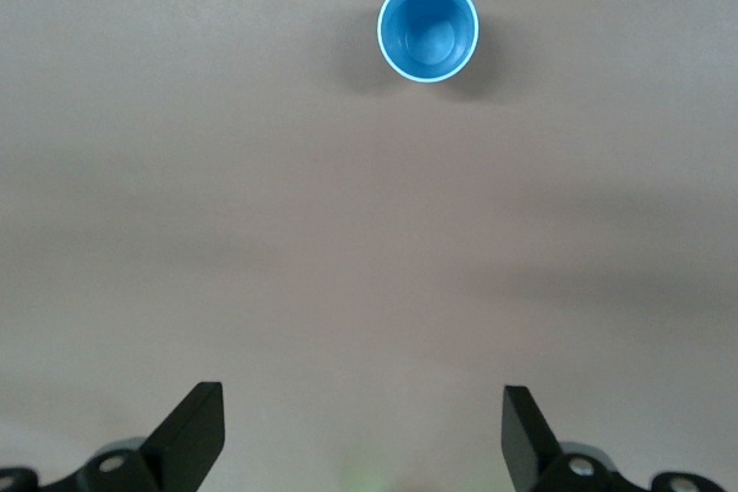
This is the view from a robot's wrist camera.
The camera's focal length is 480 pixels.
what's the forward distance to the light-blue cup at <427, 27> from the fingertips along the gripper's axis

0.325 m

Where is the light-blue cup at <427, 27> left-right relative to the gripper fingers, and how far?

Right: 0.041 m

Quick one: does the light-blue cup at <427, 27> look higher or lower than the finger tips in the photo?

Higher

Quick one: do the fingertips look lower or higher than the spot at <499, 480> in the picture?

Higher

